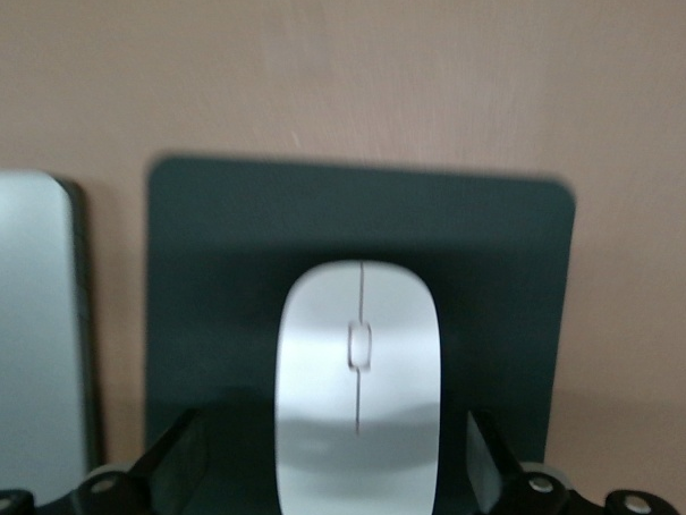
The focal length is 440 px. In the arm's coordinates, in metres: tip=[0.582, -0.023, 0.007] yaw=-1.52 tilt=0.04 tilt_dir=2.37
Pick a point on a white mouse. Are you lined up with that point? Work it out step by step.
White mouse: pixel (360, 398)
Where the gripper would land: (338, 420)
Gap right in the image ≈ 0.009 m
Gap up in the image ≈ 0.014 m
Image right, in the arm's axes = (cos(yaw), sin(yaw)) = (cos(-1.52), sin(-1.52)) = (0.051, -0.999)
Image up, in the arm's axes = (-sin(yaw), cos(yaw)) = (0.999, 0.051)
Move = gap right × image right + gap up × image up = 0.009 × (0.051, -0.999) + 0.014 × (0.999, 0.051) = (0.014, -0.008) m
New position = tip + move = (0.582, -0.023) + (0.014, -0.008) = (0.596, -0.031) m
Length of the move = √(0.014² + (-0.008)²) = 0.016 m
Lined up (within 0.02 m)? 0.016 < 0.02, so yes
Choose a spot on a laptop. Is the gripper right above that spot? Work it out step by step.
Laptop: pixel (40, 330)
Where the gripper would land: (338, 420)
Gap right in the image ≈ -0.110 m
Gap up in the image ≈ 0.036 m
Image right, in the arm's axes = (cos(yaw), sin(yaw)) = (cos(-1.52), sin(-1.52)) = (0.051, -0.999)
Image up, in the arm's axes = (-sin(yaw), cos(yaw)) = (0.999, 0.051)
Move = gap right × image right + gap up × image up = -0.110 × (0.051, -0.999) + 0.036 × (0.999, 0.051) = (0.030, 0.112) m
New position = tip + move = (0.582, -0.023) + (0.030, 0.112) = (0.612, 0.089) m
Length of the move = √(0.030² + 0.112²) = 0.116 m
Lined up (within 0.02 m)? 0.116 ≥ 0.02, so no
